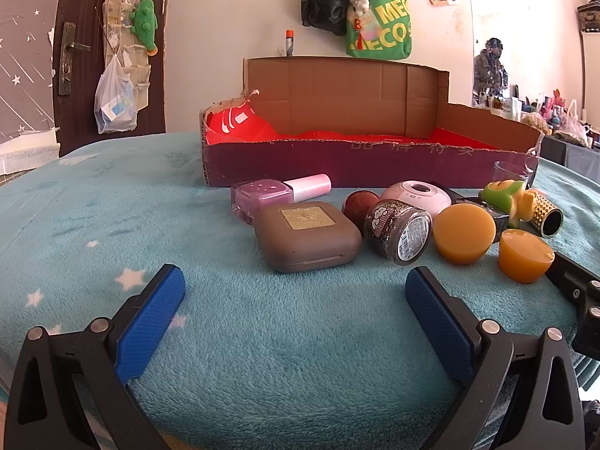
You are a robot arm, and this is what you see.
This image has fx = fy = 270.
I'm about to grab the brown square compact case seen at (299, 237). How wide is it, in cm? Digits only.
5.0
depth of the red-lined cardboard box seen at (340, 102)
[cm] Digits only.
44.5
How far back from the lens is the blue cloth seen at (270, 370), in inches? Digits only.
2.8
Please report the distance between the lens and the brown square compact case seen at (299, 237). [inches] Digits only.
4.7
